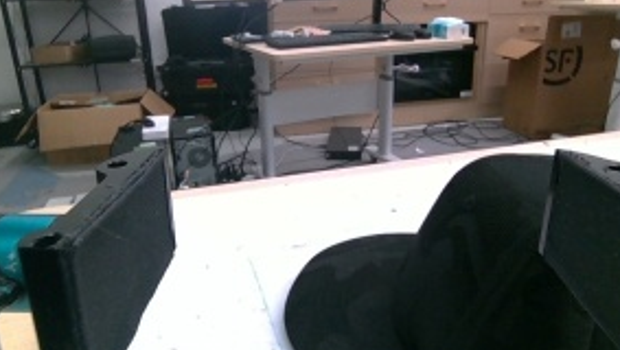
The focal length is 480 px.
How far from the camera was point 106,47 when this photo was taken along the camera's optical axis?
270.1 cm

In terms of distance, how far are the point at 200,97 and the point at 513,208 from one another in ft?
9.022

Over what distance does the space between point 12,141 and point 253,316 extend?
2934mm

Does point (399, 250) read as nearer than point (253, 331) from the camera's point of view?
No

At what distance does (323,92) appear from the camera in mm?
2007

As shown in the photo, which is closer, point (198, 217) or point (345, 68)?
point (198, 217)

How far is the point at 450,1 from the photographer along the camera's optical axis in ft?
8.702

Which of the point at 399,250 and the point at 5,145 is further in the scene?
the point at 5,145

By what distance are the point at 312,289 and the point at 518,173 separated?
0.513 feet

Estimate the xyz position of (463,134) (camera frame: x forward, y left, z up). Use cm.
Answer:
(265.5, -85.8, 22.9)

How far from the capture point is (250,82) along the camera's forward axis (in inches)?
109.68

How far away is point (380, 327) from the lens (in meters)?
0.285

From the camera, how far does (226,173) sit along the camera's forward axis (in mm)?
2150

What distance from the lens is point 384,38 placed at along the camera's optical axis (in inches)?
67.03

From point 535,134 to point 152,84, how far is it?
220.7 centimetres

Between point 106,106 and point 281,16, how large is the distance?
1018 millimetres

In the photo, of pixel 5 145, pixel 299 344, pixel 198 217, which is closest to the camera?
pixel 299 344

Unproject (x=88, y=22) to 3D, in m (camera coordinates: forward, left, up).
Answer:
(2.842, 1.346, 0.927)

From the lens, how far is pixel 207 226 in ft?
1.402

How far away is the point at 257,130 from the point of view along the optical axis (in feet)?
9.382

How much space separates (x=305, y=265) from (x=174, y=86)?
8.619ft

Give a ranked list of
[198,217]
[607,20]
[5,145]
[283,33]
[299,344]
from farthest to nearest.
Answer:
1. [5,145]
2. [607,20]
3. [283,33]
4. [198,217]
5. [299,344]

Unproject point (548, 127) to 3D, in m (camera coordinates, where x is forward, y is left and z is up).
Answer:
(2.556, -1.293, 0.257)
